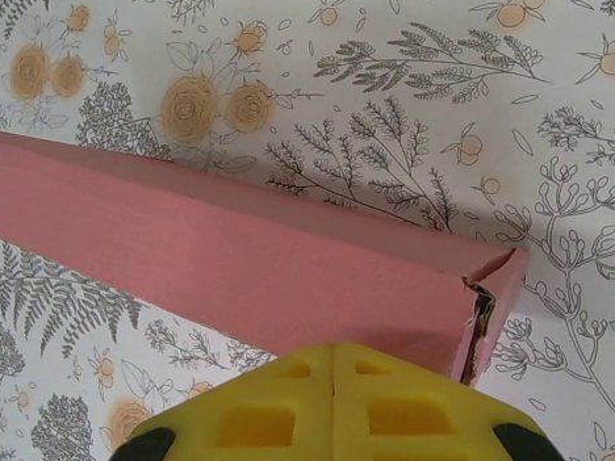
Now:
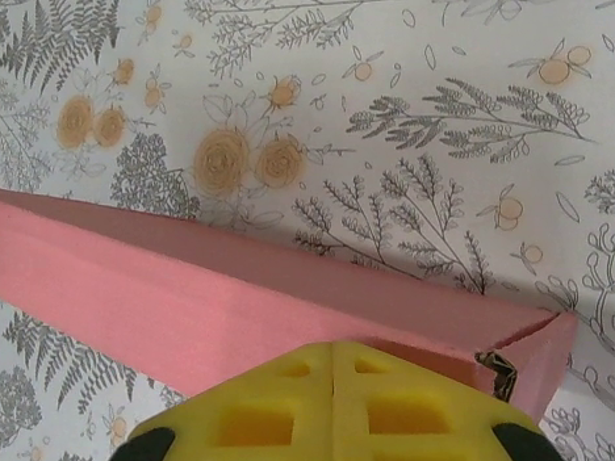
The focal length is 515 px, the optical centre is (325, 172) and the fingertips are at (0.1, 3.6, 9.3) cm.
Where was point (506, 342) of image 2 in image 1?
[482, 273]
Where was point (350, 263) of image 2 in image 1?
[323, 201]
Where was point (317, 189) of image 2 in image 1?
[288, 133]
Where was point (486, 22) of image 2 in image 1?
out of view
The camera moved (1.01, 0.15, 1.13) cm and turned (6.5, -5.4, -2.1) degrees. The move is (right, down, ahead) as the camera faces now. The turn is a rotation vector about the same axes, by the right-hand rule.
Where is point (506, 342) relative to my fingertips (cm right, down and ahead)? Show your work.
Match in image 1: (482, 273)
Lens distortion: small
Without the rotation = (482, 273) rotated by (-6.5, 5.4, 2.1) degrees = (537, 347)
Shift in x = 537 - 506 = 31 px
Pixels from centre = 537 - 325 = 212 px
Depth = (focal length * move right - pixels from centre * move ahead) / shift = (515 * 1.01 - 212 * 1.13) / 31 = (520.15 - 239.56) / 31 = 280.59 / 31 = 9.1 cm
Right of the camera = (x - centre x) * depth / focal length = (506 - 325) * 9.1 / 515 = 3.2 cm
Down from the camera = (y - centre y) * depth / focal length = (342 - 172) * 9.1 / 515 = 3.0 cm
From the fingertips = (right, down, depth) - fingertips = (3.2, 3.0, 9.1) - (0.1, 3.6, 9.3) = (3.1, -0.6, -0.2) cm
If I closed now, would that point be between the fingertips? maybe
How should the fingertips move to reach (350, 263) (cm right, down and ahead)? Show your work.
Match in image 1: (323, 201)
Lens distortion: small
Without the rotation = (323, 201) rotated by (-6.5, 5.4, 2.1) degrees = (370, 261)
Shift in x = 370 - 350 = 20 px
Pixels from centre = 370 - 325 = 45 px
Depth = (focal length * move right - pixels from centre * move ahead) / shift = (515 * 1.01 - 45 * 1.13) / 20 = (520.15 - 50.85) / 20 = 469.3 / 20 = 23.5 cm
Right of the camera = (x - centre x) * depth / focal length = (350 - 325) * 23.5 / 515 = 1.1 cm
Down from the camera = (y - centre y) * depth / focal length = (263 - 172) * 23.5 / 515 = 4.2 cm
From the fingertips = (right, down, depth) - fingertips = (1.1, 4.2, 23.5) - (0.1, 3.6, 9.3) = (1.0, 0.6, 14.2) cm
If I closed now, would that point be between the fingertips? no
